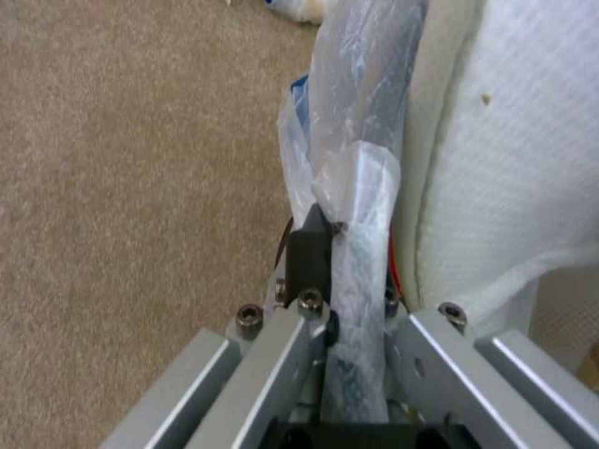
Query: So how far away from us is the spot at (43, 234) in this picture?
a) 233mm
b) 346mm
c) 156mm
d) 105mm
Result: b
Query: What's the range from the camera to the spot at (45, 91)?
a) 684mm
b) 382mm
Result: b
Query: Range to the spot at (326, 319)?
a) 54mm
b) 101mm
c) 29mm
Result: b
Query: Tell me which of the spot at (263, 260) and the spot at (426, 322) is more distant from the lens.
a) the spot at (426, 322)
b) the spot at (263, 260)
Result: b
